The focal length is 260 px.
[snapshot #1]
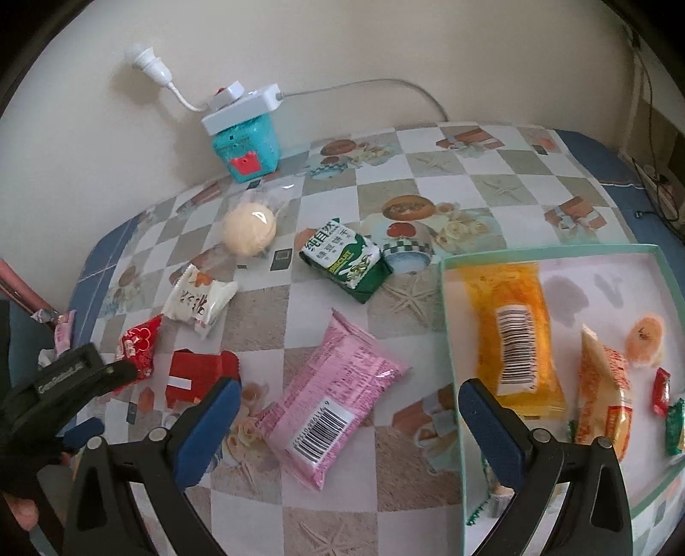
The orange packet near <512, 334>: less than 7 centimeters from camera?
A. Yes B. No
B
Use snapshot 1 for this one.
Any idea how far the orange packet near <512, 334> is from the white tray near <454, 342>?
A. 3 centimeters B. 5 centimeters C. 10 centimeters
B
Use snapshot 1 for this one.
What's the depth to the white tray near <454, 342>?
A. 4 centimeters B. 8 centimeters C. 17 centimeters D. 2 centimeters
C
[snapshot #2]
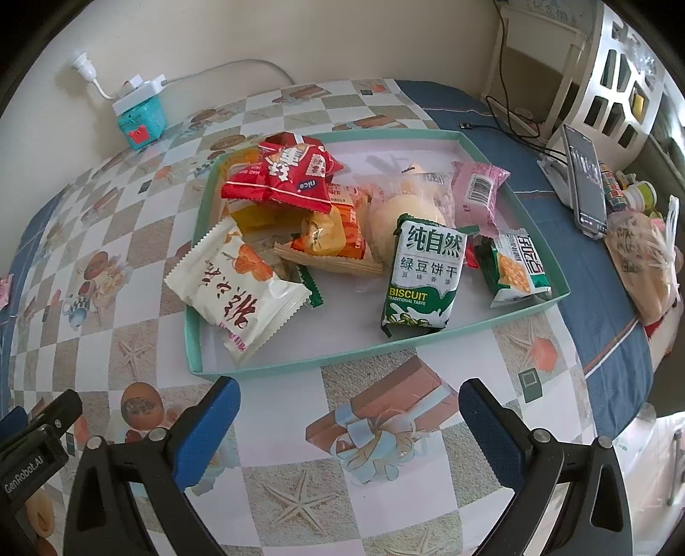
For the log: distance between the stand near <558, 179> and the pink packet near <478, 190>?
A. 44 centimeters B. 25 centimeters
B
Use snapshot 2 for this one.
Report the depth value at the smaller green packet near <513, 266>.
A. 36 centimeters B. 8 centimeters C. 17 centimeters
C
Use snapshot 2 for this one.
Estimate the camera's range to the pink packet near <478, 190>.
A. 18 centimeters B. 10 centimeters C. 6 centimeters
A
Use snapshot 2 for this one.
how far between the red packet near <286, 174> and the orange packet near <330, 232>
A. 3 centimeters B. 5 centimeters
B
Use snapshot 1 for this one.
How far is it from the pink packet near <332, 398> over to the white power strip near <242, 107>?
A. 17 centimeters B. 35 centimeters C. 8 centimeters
B
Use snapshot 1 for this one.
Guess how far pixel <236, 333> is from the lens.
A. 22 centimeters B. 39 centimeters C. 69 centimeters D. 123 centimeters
A
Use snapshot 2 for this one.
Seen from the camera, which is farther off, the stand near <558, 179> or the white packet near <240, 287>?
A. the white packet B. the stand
B
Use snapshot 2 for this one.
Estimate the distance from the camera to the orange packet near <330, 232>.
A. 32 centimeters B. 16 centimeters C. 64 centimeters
B
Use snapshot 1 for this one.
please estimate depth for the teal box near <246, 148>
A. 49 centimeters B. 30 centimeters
B
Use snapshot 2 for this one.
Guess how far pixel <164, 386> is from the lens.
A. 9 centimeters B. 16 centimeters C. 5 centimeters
B
